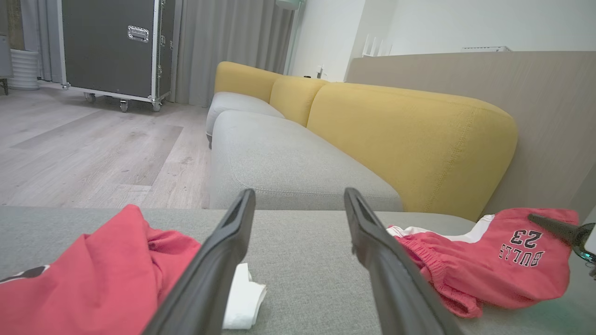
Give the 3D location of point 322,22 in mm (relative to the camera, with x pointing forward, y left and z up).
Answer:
(2243, -244, 1559)

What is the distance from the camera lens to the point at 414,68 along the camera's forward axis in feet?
3.852

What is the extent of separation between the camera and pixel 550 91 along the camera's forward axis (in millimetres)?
669

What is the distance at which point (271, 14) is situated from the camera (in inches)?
119.00

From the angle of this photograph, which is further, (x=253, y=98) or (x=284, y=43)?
(x=284, y=43)

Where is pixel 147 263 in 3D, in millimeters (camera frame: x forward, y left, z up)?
(171, 115, -66)

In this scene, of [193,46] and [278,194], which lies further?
[193,46]

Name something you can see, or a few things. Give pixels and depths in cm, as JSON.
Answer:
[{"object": "yellow backrest", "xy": [409, 140], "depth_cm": 77.7}, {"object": "black case", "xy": [107, 46], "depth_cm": 179.2}]

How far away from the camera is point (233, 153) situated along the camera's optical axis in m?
0.699

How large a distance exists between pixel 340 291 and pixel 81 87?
103.07 inches

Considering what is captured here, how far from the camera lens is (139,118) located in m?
1.944

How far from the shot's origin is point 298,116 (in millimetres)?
1707

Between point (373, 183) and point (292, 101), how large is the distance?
134.3cm

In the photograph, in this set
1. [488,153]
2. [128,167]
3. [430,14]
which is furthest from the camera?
[430,14]

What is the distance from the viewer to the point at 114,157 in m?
1.192

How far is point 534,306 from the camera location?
286 mm

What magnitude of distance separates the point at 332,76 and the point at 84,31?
203.4cm

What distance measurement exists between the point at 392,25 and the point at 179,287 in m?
2.164
